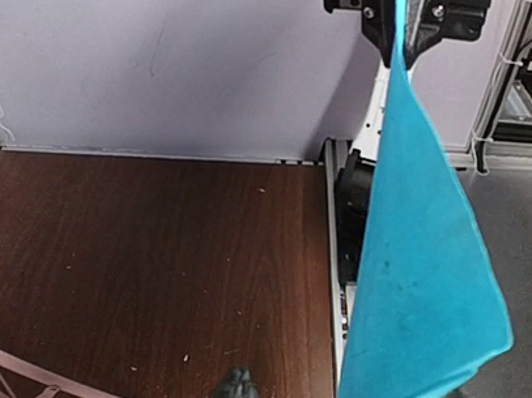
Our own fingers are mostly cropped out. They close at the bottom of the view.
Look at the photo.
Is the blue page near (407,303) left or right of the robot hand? right
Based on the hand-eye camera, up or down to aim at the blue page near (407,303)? up
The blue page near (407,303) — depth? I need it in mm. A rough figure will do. about 74 mm
